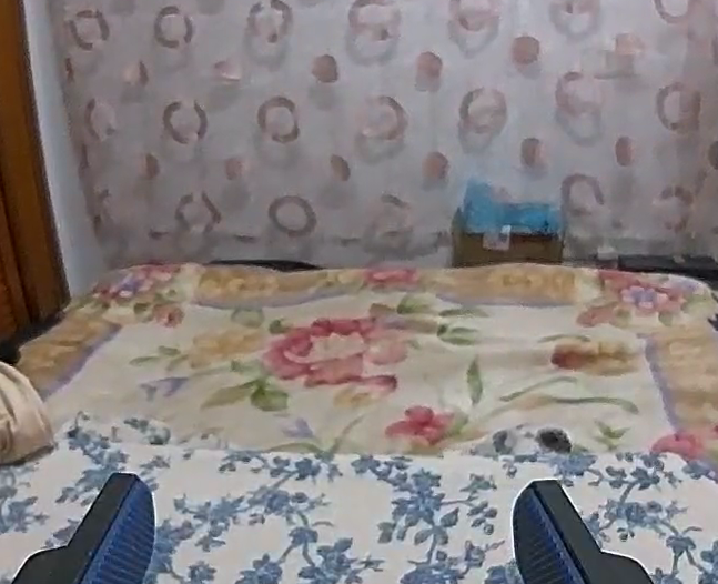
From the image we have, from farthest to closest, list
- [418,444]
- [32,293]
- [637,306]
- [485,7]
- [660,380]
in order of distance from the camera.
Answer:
1. [485,7]
2. [32,293]
3. [637,306]
4. [660,380]
5. [418,444]

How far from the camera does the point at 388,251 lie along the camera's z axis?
2.241 metres

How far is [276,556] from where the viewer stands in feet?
1.244

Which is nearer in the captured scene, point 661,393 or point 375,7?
point 661,393

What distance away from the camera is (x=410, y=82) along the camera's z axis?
2.046 metres

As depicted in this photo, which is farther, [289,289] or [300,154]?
[300,154]

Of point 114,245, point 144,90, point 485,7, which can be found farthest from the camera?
point 114,245

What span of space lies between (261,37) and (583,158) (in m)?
1.076

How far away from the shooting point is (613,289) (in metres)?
1.392

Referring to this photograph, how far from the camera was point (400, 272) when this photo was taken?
155.4 cm

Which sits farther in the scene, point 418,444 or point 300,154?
point 300,154

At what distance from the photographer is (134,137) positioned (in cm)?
222.4

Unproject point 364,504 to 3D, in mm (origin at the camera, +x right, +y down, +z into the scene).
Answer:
(4, 134, 419)

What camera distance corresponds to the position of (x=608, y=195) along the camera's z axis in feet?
6.678

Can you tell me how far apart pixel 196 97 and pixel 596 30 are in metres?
1.288

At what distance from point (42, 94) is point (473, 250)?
1566mm

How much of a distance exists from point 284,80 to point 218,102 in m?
0.236

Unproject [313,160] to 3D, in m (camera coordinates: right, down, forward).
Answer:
(-0.145, -0.423, 2.171)

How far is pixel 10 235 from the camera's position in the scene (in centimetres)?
136.7

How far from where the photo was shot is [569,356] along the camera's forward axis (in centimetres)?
114.4

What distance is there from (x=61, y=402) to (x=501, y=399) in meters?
0.695

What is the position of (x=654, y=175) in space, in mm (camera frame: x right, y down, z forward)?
(925, -365, 1984)
